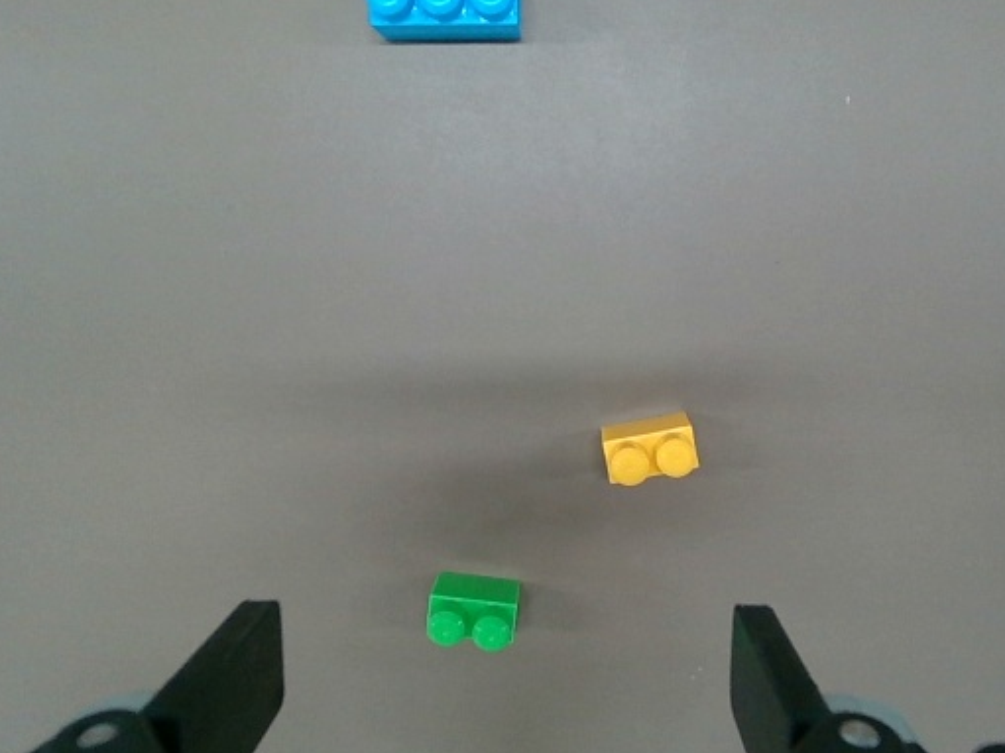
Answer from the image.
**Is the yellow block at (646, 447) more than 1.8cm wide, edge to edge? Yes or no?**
yes

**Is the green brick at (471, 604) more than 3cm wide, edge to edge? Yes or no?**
yes

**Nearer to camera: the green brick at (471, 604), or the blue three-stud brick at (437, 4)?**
The blue three-stud brick is nearer the lens.

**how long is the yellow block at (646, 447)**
close to 5.8cm

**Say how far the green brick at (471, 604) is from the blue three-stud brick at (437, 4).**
That's roughly 40.1cm.

